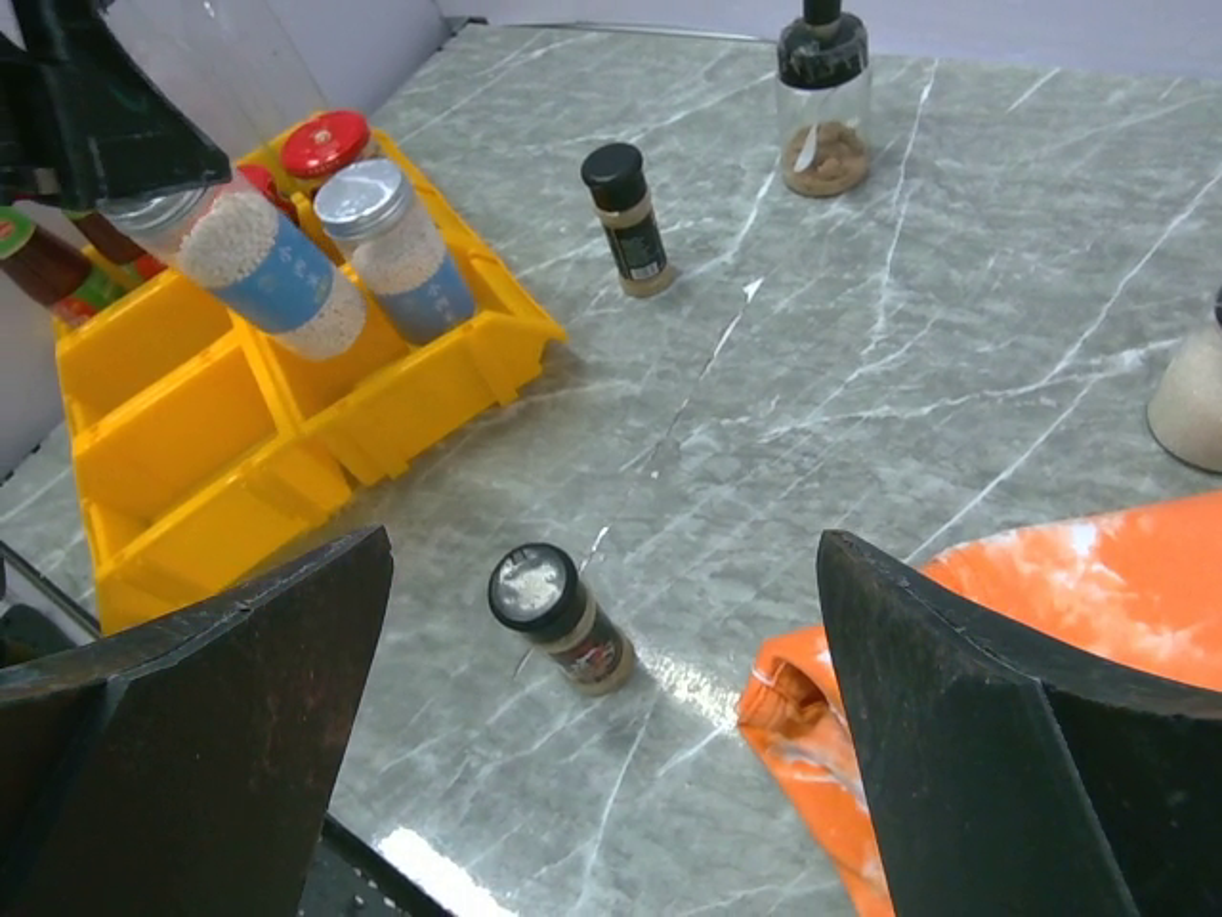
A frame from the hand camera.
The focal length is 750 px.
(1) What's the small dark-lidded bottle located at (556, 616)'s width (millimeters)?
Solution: 34
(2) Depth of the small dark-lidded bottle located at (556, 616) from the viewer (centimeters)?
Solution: 31.8
